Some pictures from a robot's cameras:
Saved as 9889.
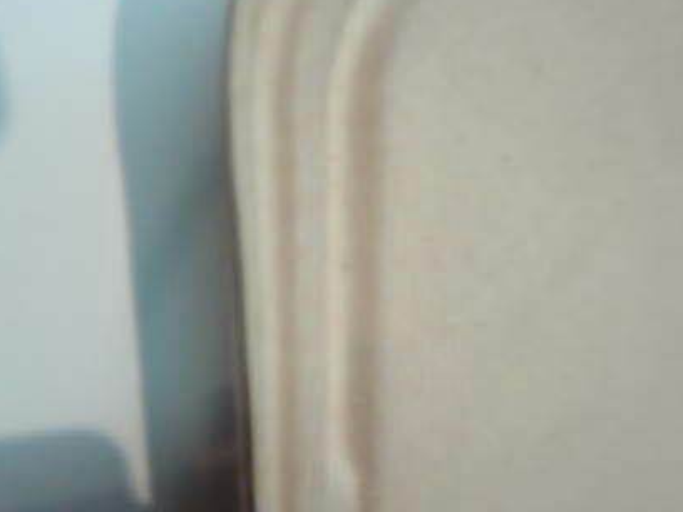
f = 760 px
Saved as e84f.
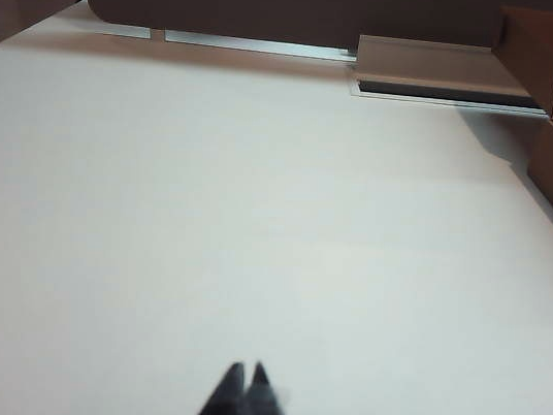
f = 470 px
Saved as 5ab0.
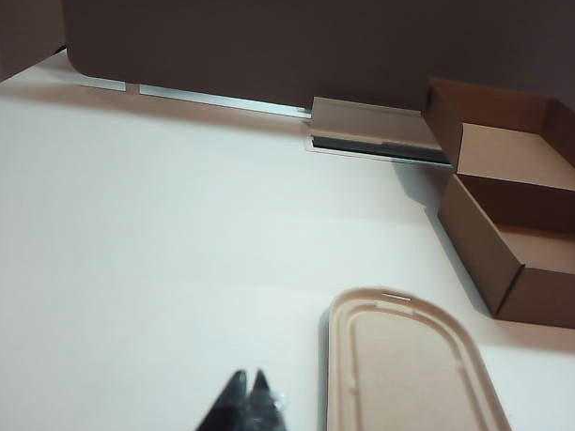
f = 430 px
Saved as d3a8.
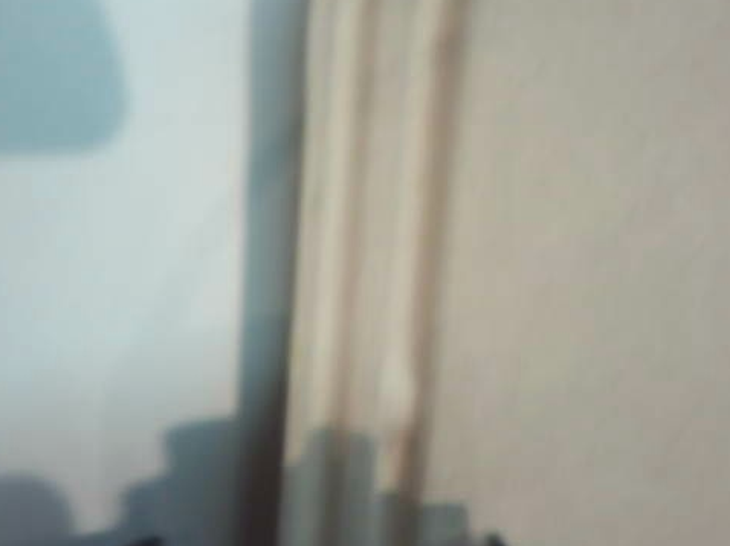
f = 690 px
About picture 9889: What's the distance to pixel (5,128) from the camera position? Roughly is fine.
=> About 106 mm.
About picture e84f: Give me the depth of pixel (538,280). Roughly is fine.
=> About 347 mm.
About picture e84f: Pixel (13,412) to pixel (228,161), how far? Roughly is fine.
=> About 276 mm.
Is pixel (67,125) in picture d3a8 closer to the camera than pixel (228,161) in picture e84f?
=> Yes.
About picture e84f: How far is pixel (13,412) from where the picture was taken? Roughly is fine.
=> About 238 mm.
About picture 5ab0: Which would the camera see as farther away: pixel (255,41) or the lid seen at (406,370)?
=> Pixel (255,41).
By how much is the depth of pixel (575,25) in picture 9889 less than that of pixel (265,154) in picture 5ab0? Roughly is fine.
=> 500 mm.
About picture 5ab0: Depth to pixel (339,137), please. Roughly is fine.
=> About 740 mm.
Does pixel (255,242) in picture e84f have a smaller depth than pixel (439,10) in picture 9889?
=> No.
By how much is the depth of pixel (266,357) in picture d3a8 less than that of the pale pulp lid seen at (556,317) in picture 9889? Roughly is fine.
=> 33 mm.
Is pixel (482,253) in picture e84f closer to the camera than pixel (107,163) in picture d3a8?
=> No.
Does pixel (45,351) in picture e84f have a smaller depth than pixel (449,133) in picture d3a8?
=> No.
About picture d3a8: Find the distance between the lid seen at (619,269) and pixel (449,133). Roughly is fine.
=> About 37 mm.
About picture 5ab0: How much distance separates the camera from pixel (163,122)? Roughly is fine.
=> About 680 mm.
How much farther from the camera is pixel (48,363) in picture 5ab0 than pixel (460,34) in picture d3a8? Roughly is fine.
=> 182 mm.
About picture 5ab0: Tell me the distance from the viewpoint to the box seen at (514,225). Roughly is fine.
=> About 553 mm.
